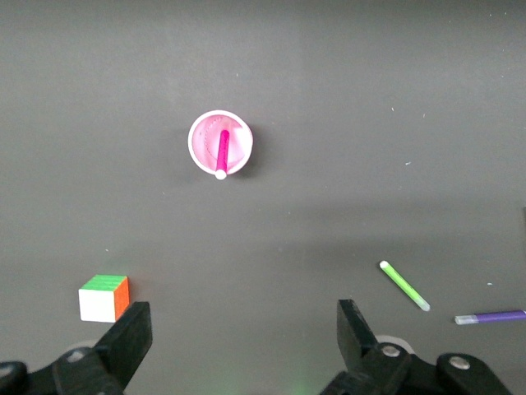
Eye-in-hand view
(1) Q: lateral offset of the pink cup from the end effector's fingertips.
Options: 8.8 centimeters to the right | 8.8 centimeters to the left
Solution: 8.8 centimeters to the left
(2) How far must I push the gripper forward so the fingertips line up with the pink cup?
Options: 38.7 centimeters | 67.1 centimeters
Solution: 38.7 centimeters
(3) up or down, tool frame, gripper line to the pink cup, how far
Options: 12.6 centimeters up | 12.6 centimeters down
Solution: 12.6 centimeters up
